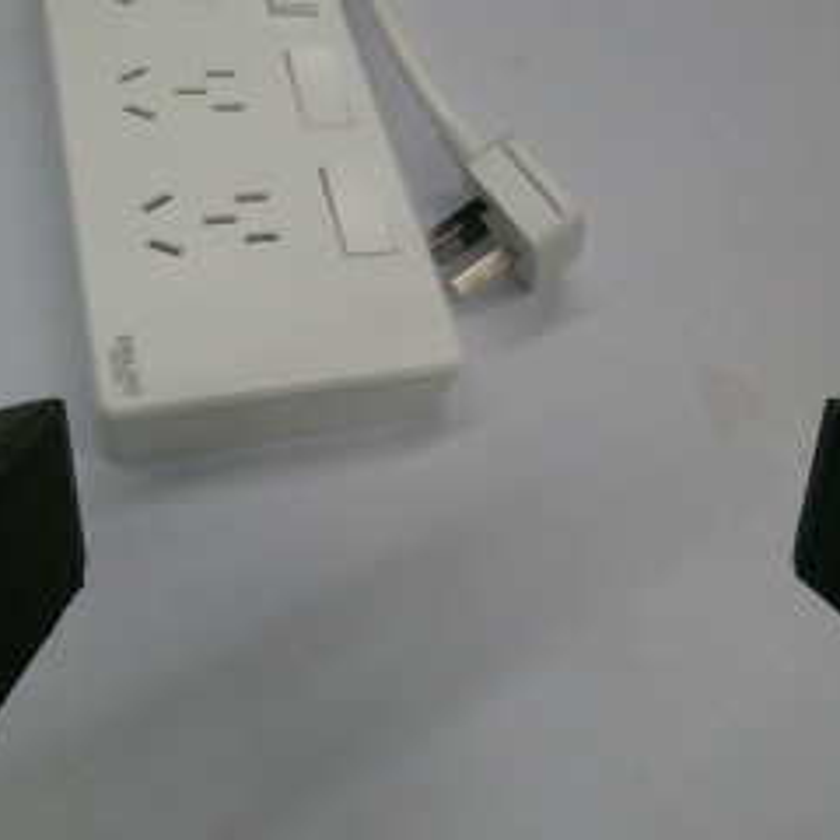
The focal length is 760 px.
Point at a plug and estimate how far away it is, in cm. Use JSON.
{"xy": [526, 215], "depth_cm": 20.0}
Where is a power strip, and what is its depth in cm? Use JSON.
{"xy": [271, 330], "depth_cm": 17.7}
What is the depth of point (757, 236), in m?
0.261
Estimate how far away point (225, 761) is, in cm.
15.9
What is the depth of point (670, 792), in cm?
17.5
